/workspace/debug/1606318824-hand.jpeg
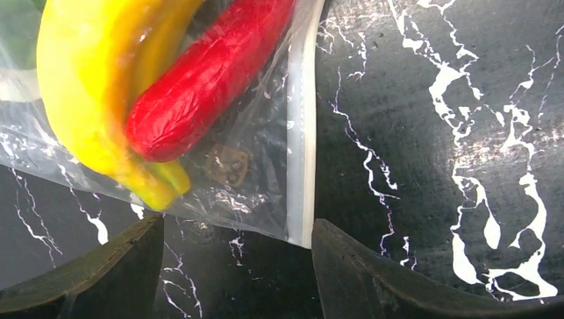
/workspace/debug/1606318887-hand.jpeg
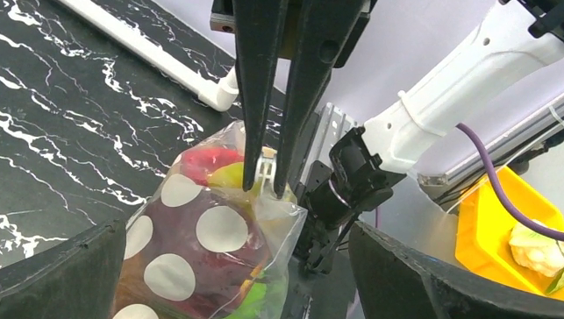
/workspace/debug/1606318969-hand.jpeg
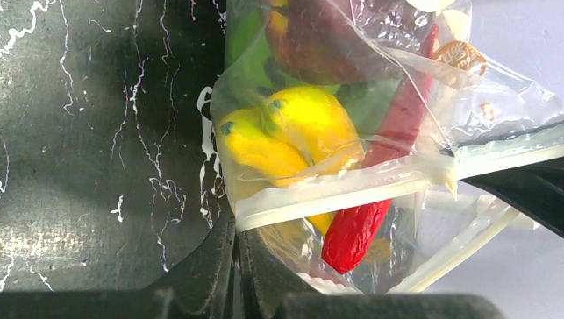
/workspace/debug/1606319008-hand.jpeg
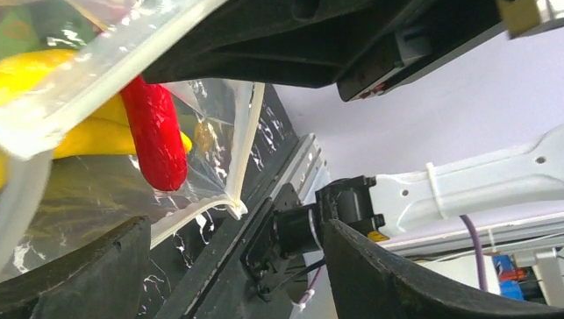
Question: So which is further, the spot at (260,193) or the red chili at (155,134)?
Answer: spot at (260,193)

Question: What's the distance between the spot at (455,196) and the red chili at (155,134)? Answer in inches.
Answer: 12.2

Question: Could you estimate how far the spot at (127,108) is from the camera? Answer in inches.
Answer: 8.7

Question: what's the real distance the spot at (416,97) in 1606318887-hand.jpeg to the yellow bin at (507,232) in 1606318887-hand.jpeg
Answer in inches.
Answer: 23.0

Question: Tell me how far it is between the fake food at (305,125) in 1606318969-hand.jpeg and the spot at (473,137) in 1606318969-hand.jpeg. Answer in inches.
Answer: 2.8

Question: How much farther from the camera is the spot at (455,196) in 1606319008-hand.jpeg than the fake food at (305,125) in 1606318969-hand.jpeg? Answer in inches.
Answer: 9.3

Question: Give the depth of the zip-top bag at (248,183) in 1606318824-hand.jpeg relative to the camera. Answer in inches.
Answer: 7.8

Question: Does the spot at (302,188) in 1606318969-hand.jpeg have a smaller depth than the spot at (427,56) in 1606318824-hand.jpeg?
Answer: Yes

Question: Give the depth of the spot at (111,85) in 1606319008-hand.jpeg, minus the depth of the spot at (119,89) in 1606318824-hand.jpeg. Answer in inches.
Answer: -2.3

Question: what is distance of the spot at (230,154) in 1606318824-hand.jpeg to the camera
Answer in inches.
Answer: 7.8

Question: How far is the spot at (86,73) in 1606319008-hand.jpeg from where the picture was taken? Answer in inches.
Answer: 3.3

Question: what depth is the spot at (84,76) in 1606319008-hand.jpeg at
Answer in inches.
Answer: 3.2

